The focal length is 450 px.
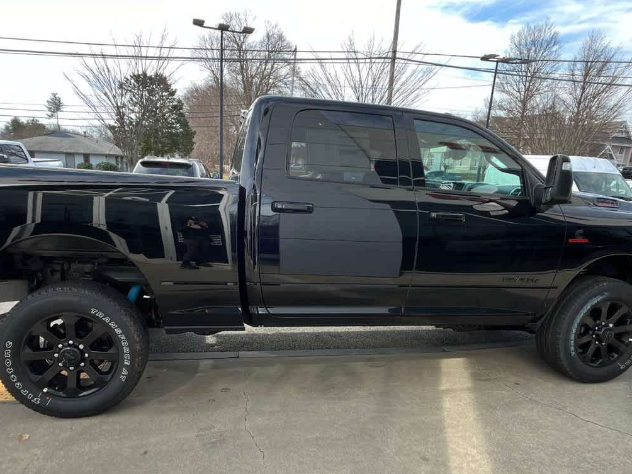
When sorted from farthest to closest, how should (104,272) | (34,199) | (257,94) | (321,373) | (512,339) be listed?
1. (257,94)
2. (512,339)
3. (321,373)
4. (104,272)
5. (34,199)

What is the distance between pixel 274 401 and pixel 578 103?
3129cm

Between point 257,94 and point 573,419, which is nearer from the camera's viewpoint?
point 573,419

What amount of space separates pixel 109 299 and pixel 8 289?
958mm

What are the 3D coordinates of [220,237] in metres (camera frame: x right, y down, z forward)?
(-0.60, 0.01, 2.80)

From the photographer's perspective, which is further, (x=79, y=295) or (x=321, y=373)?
(x=321, y=373)

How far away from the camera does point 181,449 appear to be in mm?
2460

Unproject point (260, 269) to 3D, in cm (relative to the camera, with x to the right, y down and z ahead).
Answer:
(-36, 22, 291)

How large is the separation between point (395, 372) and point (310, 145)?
1910 mm

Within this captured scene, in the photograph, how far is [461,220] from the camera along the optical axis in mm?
3135

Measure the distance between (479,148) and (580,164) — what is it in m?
11.1

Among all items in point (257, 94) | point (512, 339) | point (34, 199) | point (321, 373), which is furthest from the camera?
point (257, 94)

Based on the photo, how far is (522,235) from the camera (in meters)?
3.27

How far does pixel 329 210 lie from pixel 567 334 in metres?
2.13

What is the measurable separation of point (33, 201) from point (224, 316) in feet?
4.33

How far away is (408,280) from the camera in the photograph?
3137 millimetres

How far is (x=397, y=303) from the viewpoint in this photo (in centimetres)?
320

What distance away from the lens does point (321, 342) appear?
424 centimetres

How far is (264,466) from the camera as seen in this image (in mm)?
2360

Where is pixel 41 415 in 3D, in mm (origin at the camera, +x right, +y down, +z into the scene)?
(-1797, 1169, 2769)

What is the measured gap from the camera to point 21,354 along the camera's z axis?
2626mm

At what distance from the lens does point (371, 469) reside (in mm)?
2378

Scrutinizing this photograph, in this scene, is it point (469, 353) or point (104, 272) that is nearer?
point (104, 272)
